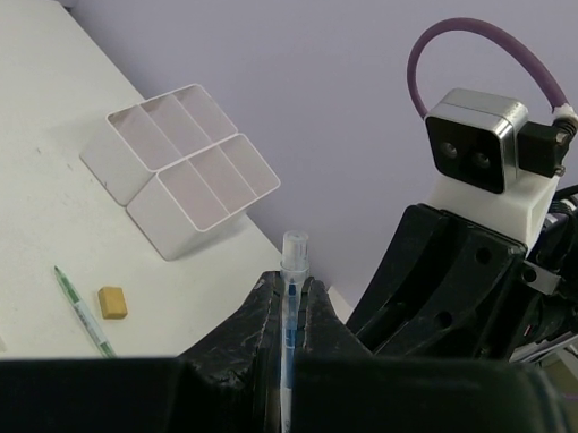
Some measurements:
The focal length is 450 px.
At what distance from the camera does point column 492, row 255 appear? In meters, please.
It's 0.188 m away.
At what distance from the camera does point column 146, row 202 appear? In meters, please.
It's 0.562 m away.
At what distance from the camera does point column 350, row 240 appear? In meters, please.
It's 0.799 m away.
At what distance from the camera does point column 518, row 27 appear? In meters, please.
It's 0.627 m away.
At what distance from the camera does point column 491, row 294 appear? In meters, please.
It's 0.191 m away.
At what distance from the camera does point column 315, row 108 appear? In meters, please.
It's 0.756 m away.
